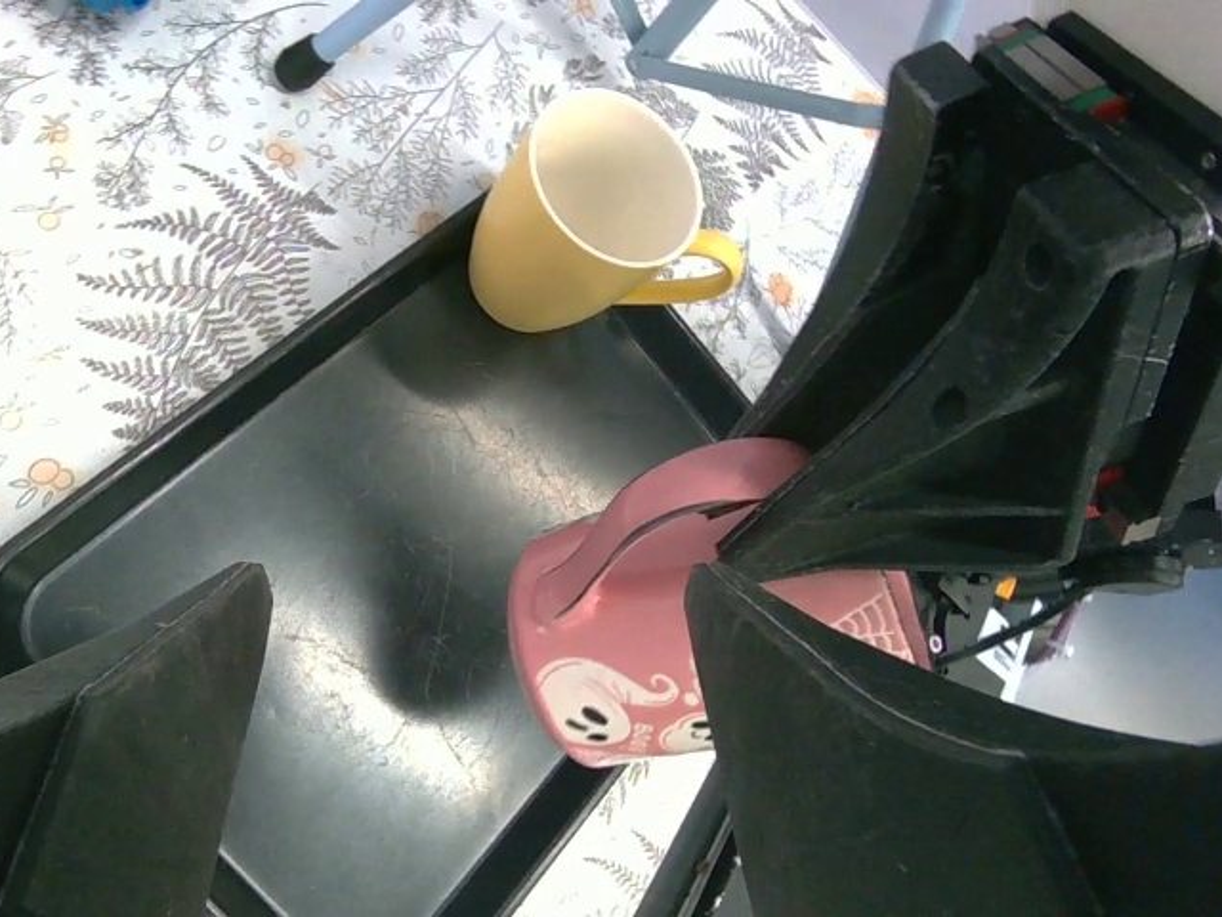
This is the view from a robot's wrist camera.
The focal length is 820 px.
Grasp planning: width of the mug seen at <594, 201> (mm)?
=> 98 millimetres.
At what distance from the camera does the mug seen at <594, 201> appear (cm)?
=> 39.4 centimetres.
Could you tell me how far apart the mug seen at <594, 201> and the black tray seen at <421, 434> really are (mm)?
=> 140 millimetres.
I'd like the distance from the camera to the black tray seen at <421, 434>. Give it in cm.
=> 38.9 centimetres.
